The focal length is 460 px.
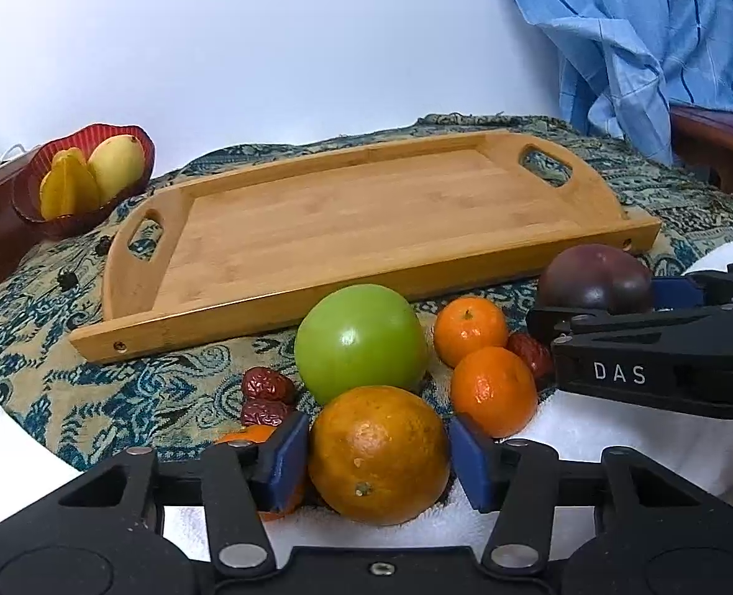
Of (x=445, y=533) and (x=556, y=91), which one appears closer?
(x=445, y=533)

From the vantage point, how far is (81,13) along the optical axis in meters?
0.584

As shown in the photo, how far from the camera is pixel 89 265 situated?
38.0cm

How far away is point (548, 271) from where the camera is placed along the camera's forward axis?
230 mm

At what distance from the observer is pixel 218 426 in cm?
20.6

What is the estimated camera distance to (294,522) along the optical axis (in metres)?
0.161

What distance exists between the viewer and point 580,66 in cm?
73.6

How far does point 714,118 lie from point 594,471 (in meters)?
0.844

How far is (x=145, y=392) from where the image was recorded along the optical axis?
23.1 cm

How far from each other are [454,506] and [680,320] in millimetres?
106

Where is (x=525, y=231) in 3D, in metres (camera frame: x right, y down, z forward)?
(0.110, -0.046, 0.308)

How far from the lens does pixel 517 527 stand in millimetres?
66

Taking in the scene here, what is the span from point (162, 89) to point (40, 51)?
0.268 metres

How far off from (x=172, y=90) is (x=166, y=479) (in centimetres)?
78.8

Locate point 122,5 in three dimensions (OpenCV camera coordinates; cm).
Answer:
(-42.3, -50.5, 60.0)

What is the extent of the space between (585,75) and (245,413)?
0.860 metres

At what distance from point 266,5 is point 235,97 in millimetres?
174

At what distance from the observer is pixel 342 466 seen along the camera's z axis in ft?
0.444

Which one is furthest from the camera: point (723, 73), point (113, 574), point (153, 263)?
point (723, 73)

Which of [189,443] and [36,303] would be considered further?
[36,303]

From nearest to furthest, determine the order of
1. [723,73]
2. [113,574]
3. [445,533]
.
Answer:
[113,574]
[445,533]
[723,73]

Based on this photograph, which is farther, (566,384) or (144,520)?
(566,384)

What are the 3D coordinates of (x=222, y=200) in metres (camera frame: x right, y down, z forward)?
(-0.141, -0.095, 0.433)
